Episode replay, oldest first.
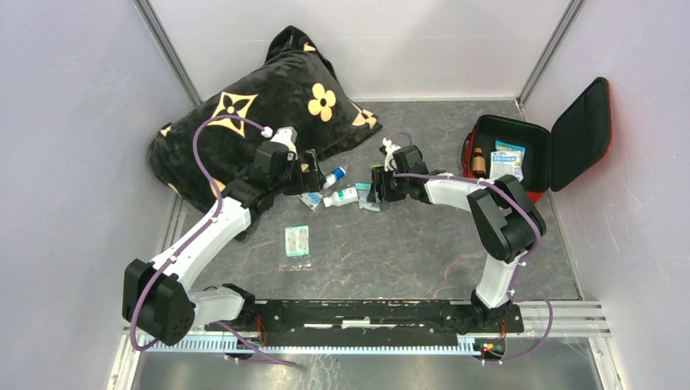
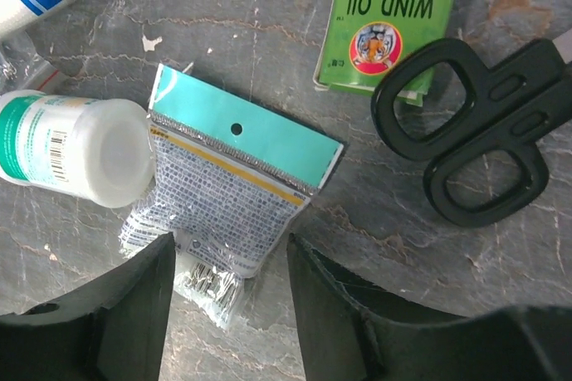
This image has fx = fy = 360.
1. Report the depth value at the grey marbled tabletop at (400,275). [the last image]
~13.8 cm
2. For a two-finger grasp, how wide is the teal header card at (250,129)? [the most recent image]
~1.9 cm
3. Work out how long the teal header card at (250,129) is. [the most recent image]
~7.9 cm
